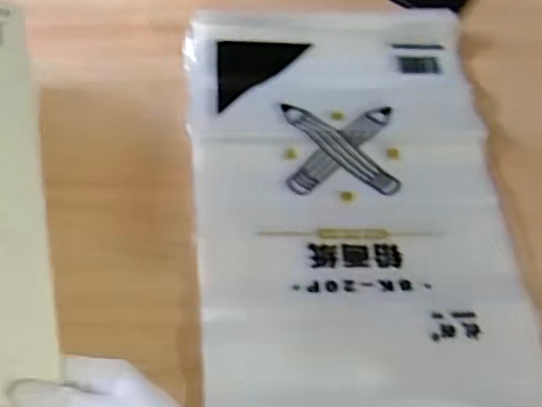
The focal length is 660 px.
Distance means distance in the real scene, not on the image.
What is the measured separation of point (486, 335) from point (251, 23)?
399mm

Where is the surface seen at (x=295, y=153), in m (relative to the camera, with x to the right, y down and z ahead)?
(0.024, -0.050, 0.660)

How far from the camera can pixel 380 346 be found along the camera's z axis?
58.9 cm

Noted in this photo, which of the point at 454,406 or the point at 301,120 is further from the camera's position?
the point at 301,120

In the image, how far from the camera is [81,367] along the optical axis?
0.434 m

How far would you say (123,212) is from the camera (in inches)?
23.40

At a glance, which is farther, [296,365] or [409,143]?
[409,143]

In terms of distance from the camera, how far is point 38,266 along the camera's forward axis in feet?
1.499

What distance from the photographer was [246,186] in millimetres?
639

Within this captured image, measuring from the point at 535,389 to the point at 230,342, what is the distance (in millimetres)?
253

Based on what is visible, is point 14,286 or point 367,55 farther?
point 367,55

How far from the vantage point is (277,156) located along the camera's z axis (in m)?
0.654

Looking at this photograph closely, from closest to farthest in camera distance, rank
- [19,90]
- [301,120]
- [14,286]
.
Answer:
[14,286], [19,90], [301,120]

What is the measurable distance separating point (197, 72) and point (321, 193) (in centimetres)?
18.9

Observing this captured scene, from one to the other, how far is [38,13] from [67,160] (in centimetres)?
25.7

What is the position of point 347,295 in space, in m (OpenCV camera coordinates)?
(0.067, 0.082, 0.601)

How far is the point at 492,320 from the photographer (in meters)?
0.593

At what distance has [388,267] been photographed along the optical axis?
62.1 cm

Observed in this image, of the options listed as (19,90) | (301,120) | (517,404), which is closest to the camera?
(19,90)

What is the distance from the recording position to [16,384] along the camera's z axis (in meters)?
0.411

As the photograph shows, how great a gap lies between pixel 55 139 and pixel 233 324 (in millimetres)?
240

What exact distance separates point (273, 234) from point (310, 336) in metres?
0.100

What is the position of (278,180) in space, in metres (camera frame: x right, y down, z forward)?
(0.006, -0.023, 0.647)
